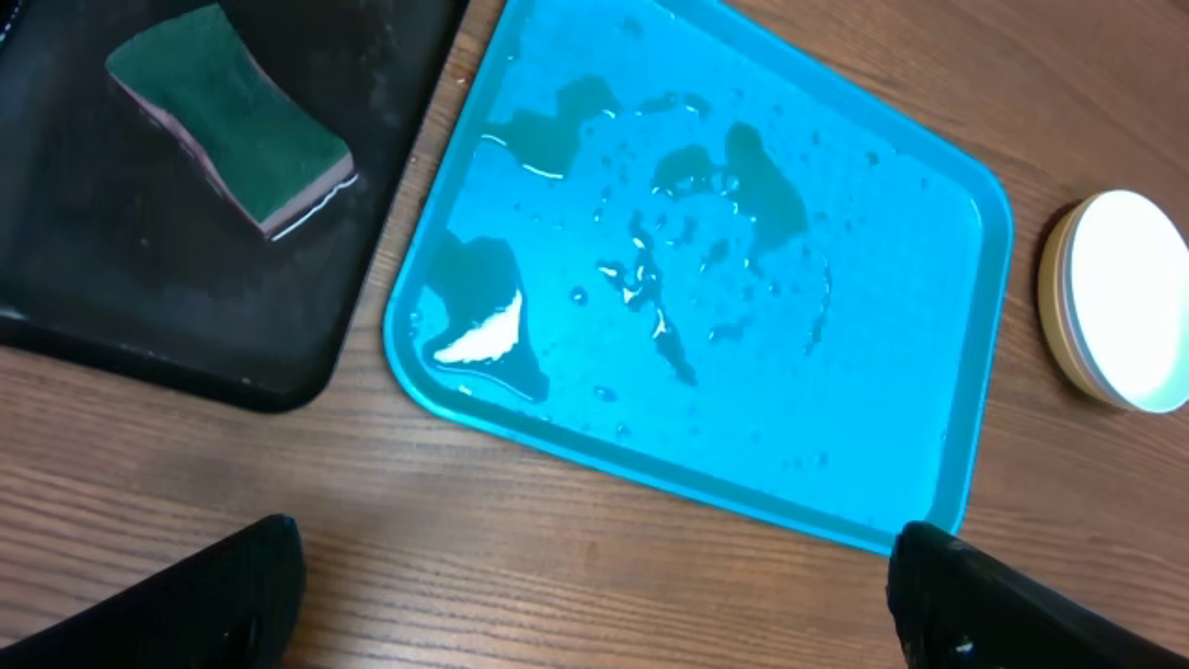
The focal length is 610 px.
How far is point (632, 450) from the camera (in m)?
0.356
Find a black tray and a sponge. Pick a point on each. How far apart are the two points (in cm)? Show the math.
Black tray: pixel (151, 290), depth ≈ 27.6 cm
Sponge: pixel (274, 160), depth ≈ 27.4 cm
Gap in the image plane ≈ 8.3 cm
Depth gap = 27.6 − 27.4 = 0.2 cm
Total distance = √(gap in the image plane² + depth gap²) = √(8.3² + 0.2²) = 8.3 cm
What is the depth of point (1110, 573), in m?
0.498
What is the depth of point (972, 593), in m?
0.075
